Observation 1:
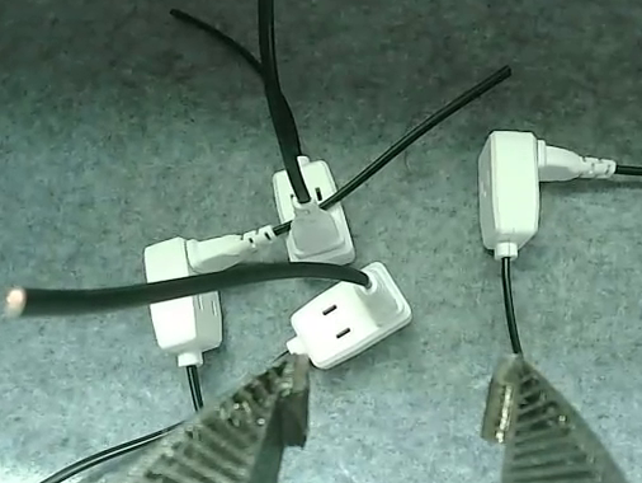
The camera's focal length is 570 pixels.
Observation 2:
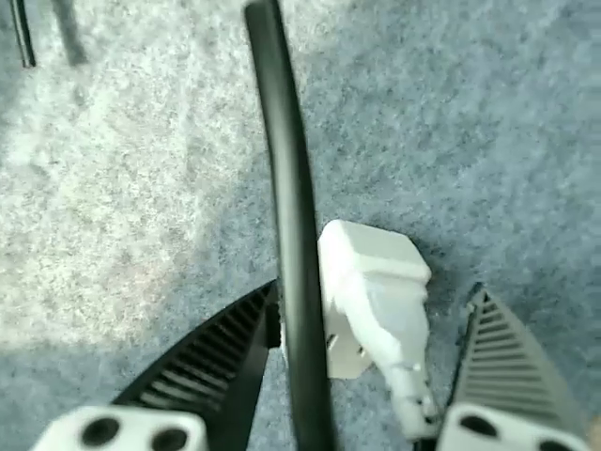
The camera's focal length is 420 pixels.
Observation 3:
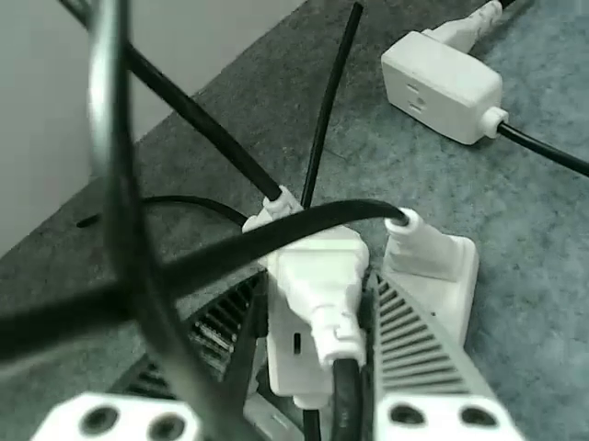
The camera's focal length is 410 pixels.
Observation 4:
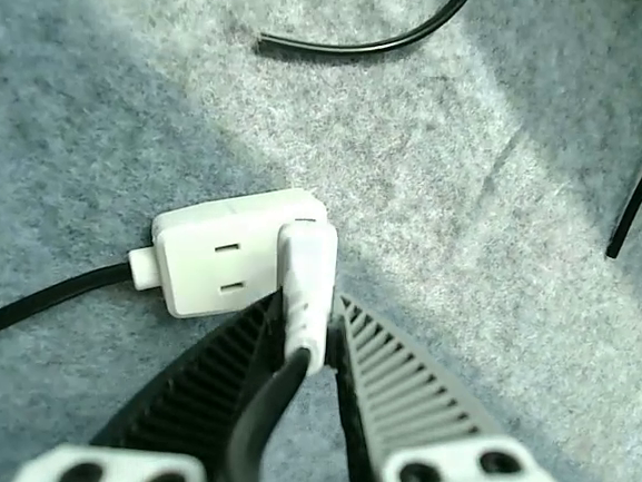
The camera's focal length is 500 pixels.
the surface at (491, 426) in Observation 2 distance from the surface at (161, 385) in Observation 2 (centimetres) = 6
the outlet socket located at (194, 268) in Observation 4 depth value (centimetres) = 14
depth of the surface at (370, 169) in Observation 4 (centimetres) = 18
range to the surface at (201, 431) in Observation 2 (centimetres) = 7
